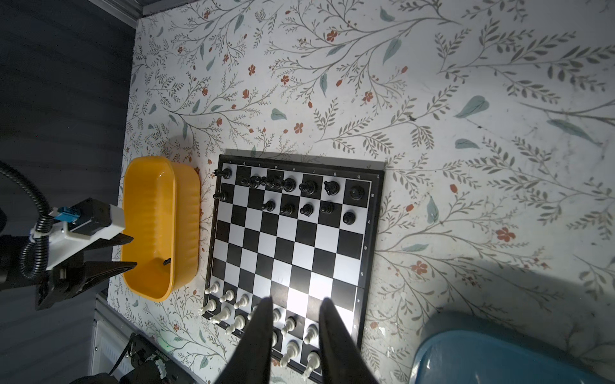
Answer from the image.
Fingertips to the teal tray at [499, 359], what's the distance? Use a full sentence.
The distance from the fingertips to the teal tray at [499, 359] is 27.7 cm.
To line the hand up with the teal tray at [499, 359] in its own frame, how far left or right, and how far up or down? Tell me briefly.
Shift 21.4 cm right and 16.4 cm down.
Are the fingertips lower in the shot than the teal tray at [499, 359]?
No.
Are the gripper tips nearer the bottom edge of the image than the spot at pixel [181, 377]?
No.
